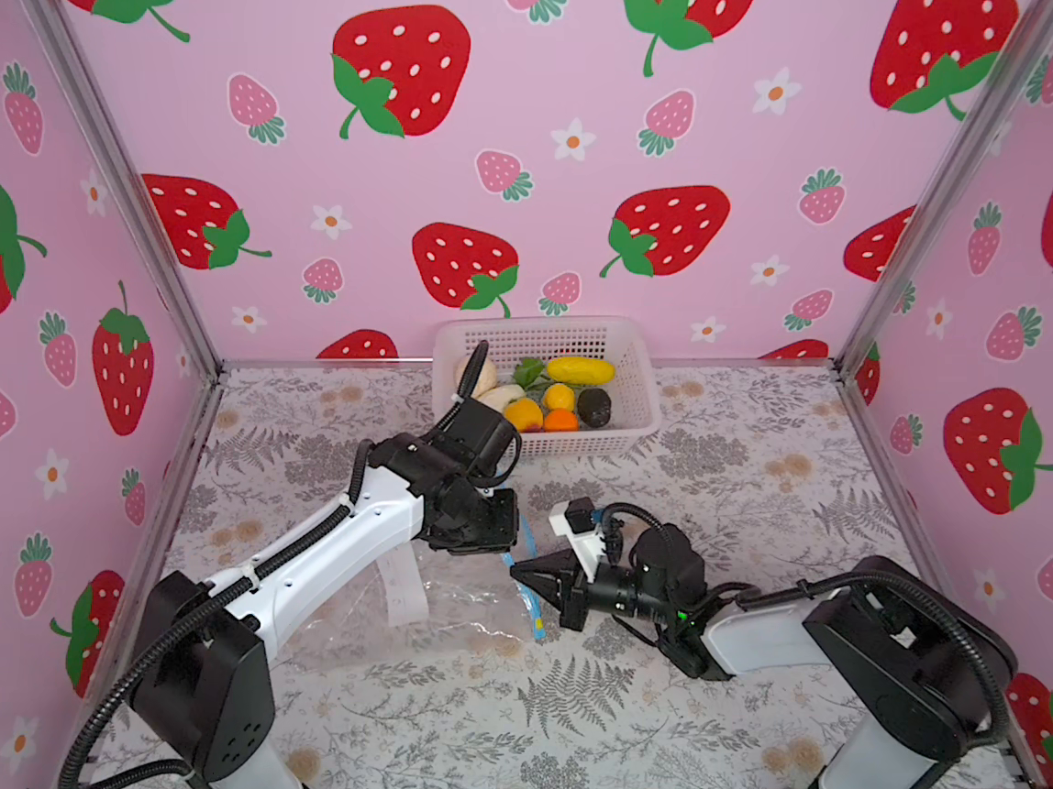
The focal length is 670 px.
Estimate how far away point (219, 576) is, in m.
0.474
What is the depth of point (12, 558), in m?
0.774
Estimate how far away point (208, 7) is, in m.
0.825
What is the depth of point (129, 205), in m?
0.983
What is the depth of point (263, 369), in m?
1.238
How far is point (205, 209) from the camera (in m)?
1.027
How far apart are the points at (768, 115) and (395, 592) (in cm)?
83.1
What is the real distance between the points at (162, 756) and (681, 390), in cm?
96.4
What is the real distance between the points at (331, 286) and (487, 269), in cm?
27.2
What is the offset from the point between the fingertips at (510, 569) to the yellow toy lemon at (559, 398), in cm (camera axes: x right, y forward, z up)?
8.9, 30.0, 22.7
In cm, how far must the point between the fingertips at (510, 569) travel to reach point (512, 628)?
7.5
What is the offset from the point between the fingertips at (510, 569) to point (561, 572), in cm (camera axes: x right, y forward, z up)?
5.9, -5.3, 0.8
